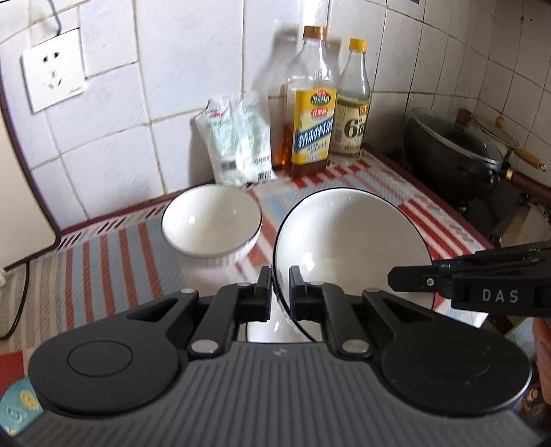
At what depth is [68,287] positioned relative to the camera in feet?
0.84

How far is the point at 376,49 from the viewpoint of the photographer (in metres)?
0.43

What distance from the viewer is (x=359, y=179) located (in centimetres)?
47.0

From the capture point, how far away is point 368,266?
0.606ft

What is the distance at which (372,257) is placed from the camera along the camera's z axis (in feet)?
0.61

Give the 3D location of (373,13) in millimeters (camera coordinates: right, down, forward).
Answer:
(187, -390, 365)

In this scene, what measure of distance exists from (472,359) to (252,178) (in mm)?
390

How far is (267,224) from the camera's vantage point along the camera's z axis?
36.9 cm

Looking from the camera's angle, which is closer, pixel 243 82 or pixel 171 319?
pixel 171 319

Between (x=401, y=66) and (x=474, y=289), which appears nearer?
(x=474, y=289)

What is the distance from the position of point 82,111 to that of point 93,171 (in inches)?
3.88

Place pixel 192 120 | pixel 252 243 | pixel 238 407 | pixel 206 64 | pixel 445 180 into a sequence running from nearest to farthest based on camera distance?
pixel 238 407
pixel 252 243
pixel 206 64
pixel 192 120
pixel 445 180

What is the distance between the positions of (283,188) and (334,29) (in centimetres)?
30.6

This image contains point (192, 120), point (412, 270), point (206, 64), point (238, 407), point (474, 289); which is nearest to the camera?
point (238, 407)

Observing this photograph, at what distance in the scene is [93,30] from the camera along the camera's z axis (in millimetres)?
194

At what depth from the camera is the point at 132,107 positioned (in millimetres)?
297

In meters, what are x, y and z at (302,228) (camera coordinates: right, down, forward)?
(0.016, 0.011, 0.167)

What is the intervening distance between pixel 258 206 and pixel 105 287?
0.23 m

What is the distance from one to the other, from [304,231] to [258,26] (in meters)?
0.32

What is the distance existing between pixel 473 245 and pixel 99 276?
592mm

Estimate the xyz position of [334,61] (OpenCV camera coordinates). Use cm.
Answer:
(10.4, -27.8, 40.7)

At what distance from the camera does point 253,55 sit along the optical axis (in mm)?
339

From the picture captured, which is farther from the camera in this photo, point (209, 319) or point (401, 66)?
point (401, 66)
